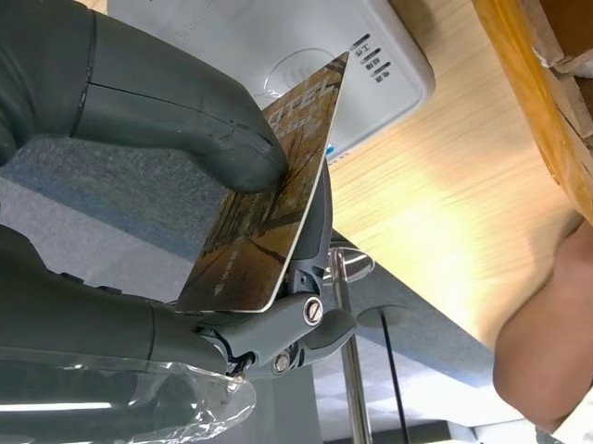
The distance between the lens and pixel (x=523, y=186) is 29 cm.
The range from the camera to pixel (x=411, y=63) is 17 cm.
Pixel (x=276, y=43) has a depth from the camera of 16 cm.
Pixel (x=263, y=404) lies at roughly 109 cm from the camera.
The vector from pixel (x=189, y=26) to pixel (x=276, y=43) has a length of 3 cm.
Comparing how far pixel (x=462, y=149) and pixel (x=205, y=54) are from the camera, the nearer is pixel (x=205, y=54).
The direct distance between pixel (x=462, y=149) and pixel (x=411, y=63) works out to 10 cm.
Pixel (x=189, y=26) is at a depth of 15 cm.
